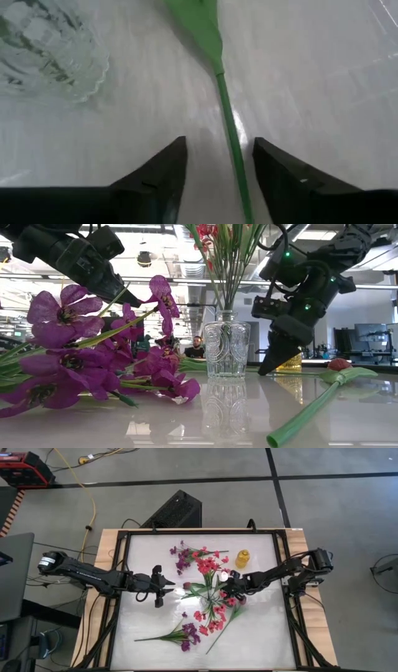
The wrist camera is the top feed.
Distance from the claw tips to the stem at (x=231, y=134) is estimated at 0.018 meters.
